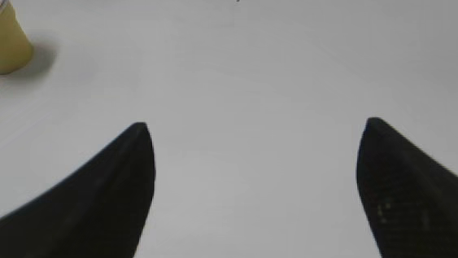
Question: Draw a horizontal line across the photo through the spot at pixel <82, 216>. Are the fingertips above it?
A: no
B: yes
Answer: B: yes

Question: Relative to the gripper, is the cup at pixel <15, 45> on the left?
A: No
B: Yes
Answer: B: Yes

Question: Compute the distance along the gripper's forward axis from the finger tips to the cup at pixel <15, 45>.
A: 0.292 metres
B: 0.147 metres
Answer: A: 0.292 metres

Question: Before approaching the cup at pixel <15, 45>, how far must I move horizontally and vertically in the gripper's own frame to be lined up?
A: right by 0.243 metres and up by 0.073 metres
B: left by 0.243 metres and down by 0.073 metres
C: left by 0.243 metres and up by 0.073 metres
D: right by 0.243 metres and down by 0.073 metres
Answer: B: left by 0.243 metres and down by 0.073 metres

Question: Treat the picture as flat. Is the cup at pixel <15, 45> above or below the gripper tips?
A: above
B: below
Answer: A: above

